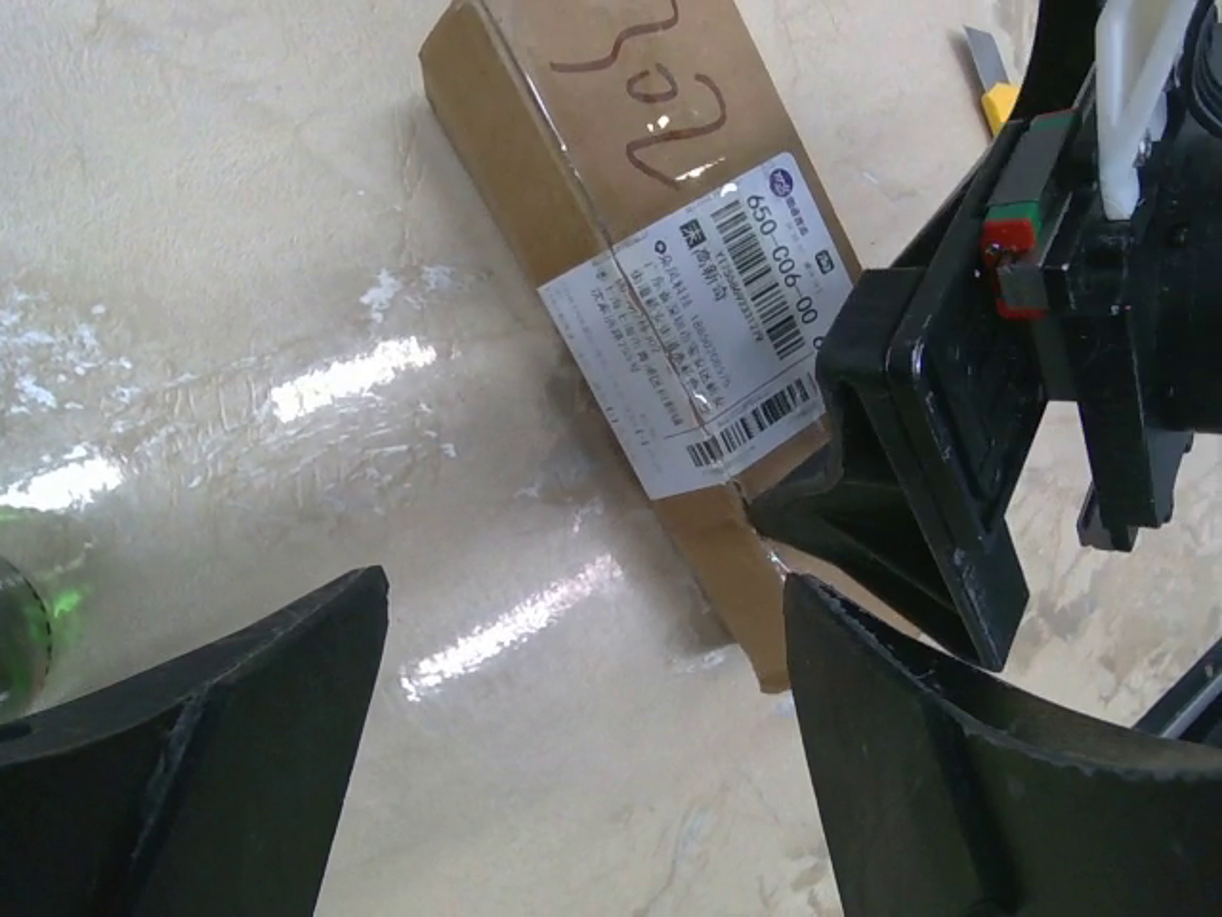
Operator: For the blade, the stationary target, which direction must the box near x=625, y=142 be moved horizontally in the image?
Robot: right
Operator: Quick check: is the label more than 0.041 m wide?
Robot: Yes.
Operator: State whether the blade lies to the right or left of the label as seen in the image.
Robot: right
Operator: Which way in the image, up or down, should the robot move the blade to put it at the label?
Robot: down
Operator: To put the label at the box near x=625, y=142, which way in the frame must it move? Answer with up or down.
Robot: up
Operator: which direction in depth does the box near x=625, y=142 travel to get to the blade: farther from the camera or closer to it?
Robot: farther
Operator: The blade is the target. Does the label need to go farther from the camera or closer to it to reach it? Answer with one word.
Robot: farther
